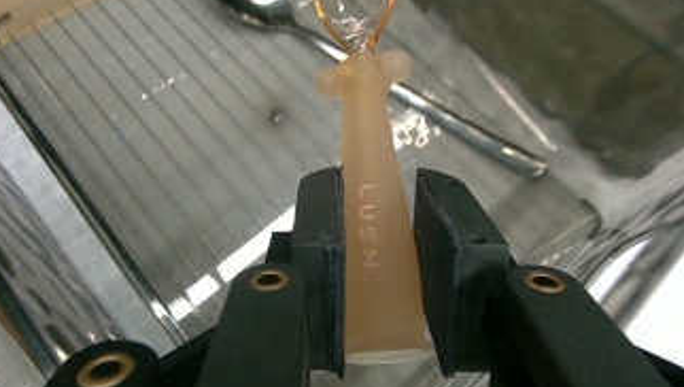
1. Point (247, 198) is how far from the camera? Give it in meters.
Roughly 0.186 m
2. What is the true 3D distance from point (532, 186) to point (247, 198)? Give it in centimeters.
Roughly 12.0 cm
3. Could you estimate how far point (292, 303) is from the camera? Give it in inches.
Roughly 2.5 in
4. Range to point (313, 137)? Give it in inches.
Roughly 7.8 in
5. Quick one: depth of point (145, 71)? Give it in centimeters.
Roughly 20.6 cm
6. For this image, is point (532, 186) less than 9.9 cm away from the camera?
Nope
